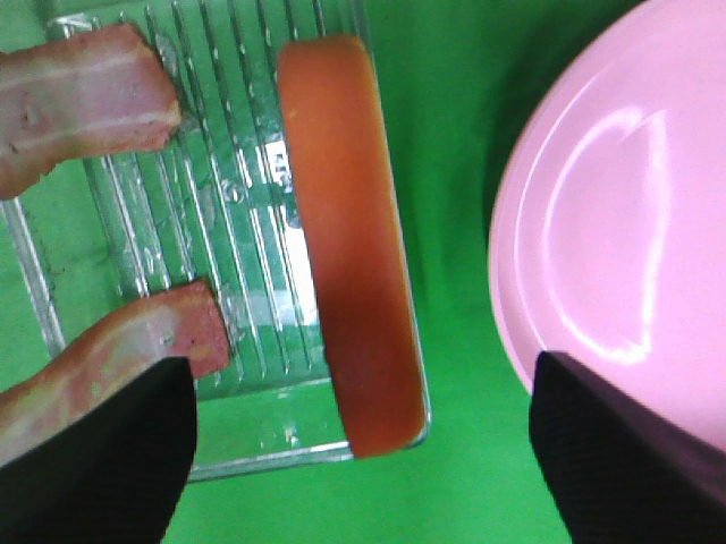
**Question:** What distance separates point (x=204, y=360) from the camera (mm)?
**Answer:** 253

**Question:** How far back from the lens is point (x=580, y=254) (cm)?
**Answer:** 24.0

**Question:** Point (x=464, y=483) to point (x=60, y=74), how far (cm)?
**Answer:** 25.4

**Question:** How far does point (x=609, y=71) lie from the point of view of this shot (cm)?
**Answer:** 21.5

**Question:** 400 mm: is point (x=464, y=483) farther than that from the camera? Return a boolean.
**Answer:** false

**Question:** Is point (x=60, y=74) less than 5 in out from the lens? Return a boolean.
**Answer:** false

